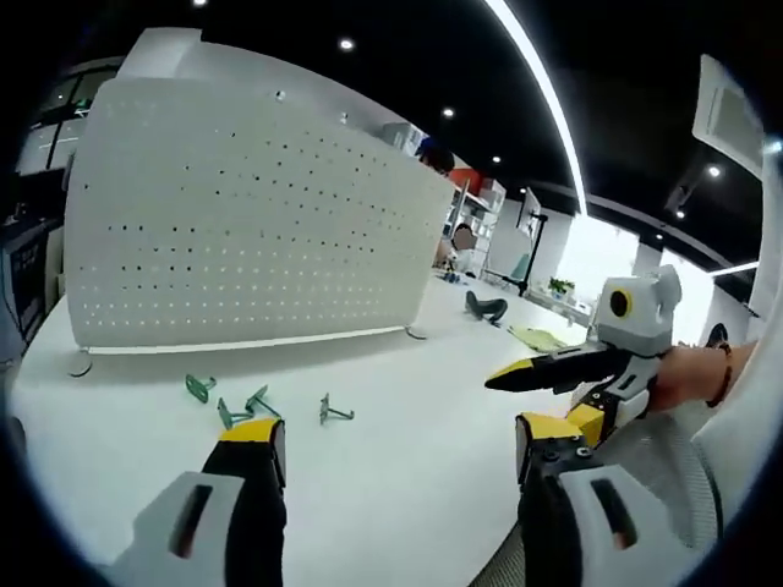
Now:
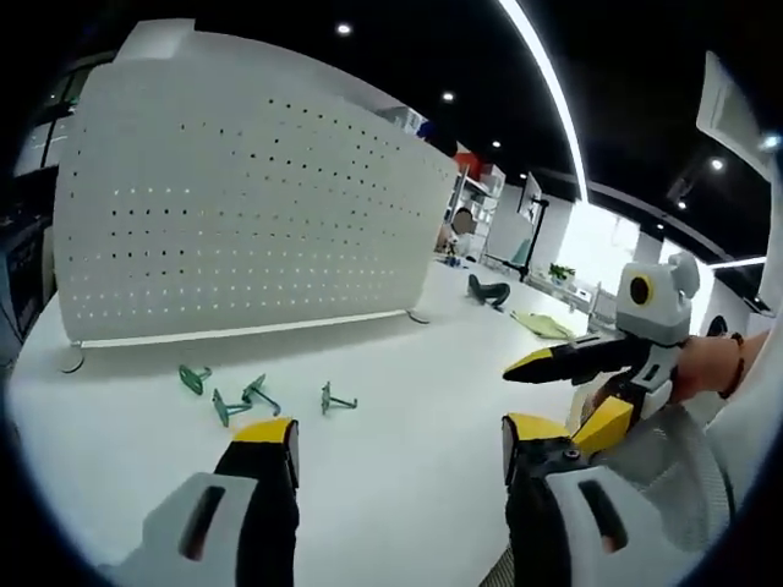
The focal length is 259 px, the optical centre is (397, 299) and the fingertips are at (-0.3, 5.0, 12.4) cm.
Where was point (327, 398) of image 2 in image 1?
[325, 409]
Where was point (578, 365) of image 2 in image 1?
[558, 375]
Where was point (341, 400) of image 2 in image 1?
[339, 411]
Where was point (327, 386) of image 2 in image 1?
[326, 398]
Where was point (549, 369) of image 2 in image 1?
[530, 379]
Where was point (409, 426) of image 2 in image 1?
[404, 437]
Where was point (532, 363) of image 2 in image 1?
[513, 373]
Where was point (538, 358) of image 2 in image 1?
[519, 368]
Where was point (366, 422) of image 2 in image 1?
[363, 433]
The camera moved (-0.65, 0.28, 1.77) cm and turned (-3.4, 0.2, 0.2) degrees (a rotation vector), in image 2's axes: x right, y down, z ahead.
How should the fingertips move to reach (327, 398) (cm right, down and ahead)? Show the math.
In image 1: (325, 409)
Lens distortion: small
With the camera's turn undone = (325, 409) rotated by (3.4, -0.2, -0.2) degrees = (326, 392)
Disparity in y = 392 - 398 = -6 px, too small to triangulate
Depth by eye ≈ 27.1 cm
Right of the camera ≈ -7.9 cm
Down from the camera ≈ 11.2 cm
Offset = (right, down, depth) - fingertips = (-7.9, 11.2, 27.1) - (-0.3, 5.0, 12.4) = (-7.6, 6.2, 14.7) cm
Between the fingers? no
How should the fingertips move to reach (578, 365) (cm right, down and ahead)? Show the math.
In image 1: (558, 375)
Lens distortion: too large to triangulate
Depth by eye ≈ 14.7 cm
Right of the camera ≈ 12.8 cm
Down from the camera ≈ 4.7 cm
Offset = (right, down, depth) - fingertips = (12.8, 4.7, 14.7) - (-0.3, 5.0, 12.4) = (13.1, -0.3, 2.3) cm
Between the fingers? no
